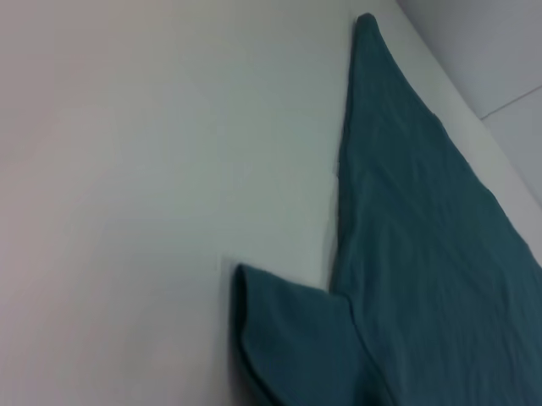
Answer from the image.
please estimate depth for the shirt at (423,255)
around 42.1cm
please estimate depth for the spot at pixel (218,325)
around 21.0cm
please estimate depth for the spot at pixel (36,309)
around 15.5cm
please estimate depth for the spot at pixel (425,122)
around 60.6cm
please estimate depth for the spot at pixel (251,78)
around 32.8cm
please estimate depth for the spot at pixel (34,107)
around 18.6cm
